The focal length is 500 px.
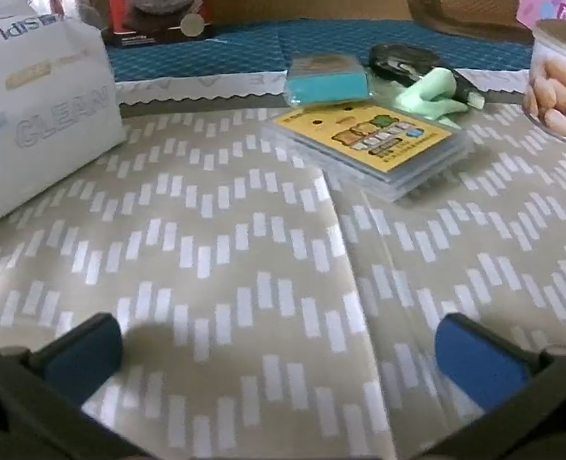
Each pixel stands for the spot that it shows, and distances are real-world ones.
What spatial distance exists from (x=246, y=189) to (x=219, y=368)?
0.300ft

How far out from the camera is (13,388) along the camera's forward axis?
0.078 metres

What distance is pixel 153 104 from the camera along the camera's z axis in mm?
285

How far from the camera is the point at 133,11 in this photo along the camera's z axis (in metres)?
0.381

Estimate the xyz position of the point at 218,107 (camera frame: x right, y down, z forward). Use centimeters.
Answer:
(-3.7, -7.0, 28.0)

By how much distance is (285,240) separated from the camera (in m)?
0.186

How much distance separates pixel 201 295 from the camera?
165mm

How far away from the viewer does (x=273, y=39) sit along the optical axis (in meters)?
0.395

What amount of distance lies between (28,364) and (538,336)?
14.7cm

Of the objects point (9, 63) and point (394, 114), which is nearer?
point (9, 63)

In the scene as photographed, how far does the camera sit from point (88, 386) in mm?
117

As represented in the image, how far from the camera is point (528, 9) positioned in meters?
0.423

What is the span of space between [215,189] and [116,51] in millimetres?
246

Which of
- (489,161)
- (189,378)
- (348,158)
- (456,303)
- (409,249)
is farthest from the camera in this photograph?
(489,161)

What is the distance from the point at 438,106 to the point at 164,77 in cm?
18.4

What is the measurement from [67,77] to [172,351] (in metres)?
0.134

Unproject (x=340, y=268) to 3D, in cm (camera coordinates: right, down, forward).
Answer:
(2.0, 1.3, 17.4)

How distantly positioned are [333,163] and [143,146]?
9.6 cm

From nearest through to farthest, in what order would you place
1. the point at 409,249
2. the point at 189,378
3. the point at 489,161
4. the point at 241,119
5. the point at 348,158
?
the point at 189,378 < the point at 409,249 < the point at 348,158 < the point at 489,161 < the point at 241,119

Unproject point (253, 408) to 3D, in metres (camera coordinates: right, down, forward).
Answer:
(-0.008, 0.049, 0.133)

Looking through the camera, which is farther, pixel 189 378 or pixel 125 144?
pixel 125 144

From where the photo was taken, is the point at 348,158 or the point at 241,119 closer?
the point at 348,158

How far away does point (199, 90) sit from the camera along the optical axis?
11.88 inches
